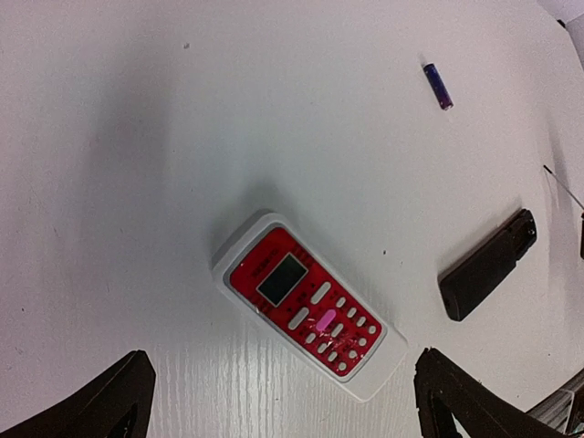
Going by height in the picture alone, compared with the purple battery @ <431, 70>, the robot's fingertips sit lower.
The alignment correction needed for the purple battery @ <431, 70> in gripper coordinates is 13 cm to the right and 10 cm up.
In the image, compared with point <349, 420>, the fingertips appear higher.
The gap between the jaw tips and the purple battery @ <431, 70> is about 26 cm.
